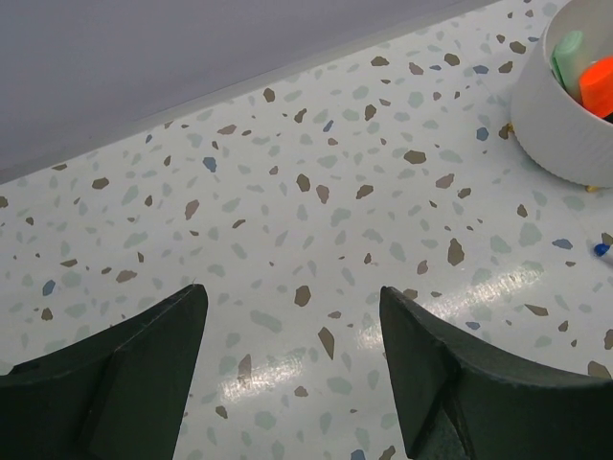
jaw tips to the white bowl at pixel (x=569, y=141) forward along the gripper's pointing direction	16.2 centimeters
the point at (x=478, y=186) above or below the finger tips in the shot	above
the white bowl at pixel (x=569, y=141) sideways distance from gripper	right: 20.8 centimeters
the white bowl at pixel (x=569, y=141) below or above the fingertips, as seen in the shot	above
